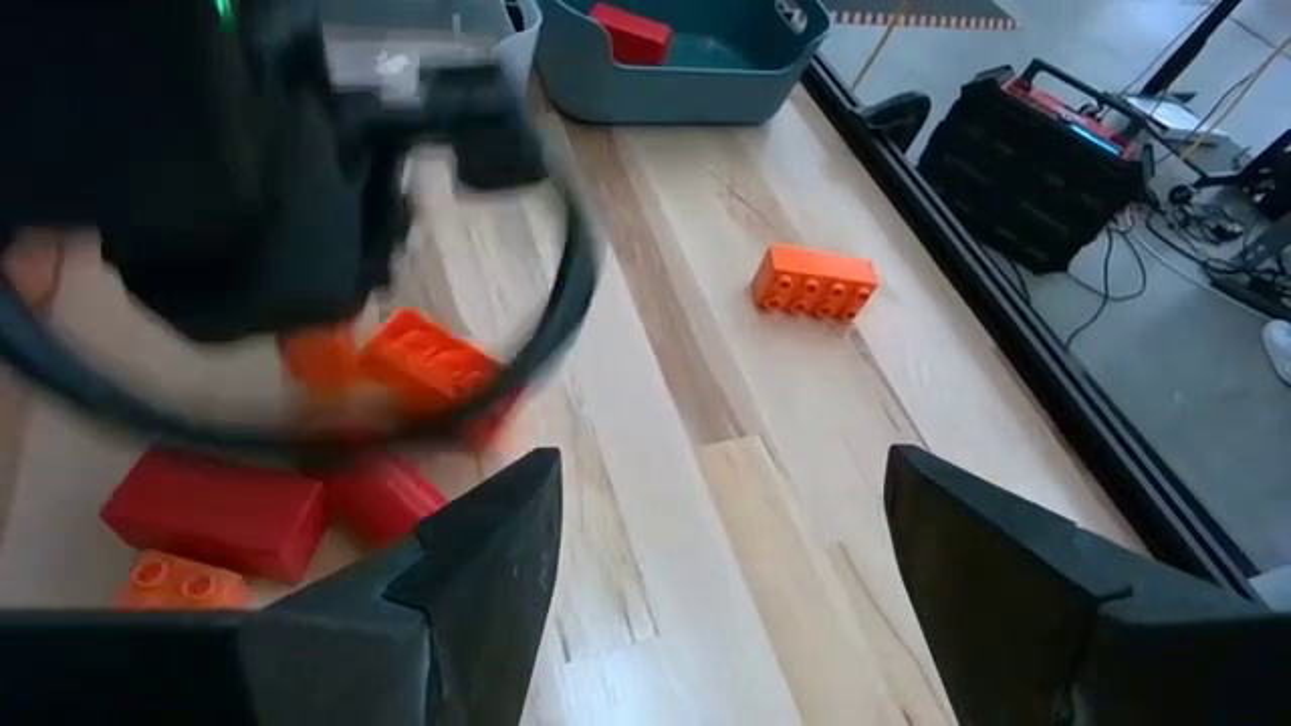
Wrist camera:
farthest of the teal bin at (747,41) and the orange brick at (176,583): the teal bin
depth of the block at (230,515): 22.2 centimeters
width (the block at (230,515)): 3.4 centimeters
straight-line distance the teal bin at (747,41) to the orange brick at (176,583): 52.4 centimeters
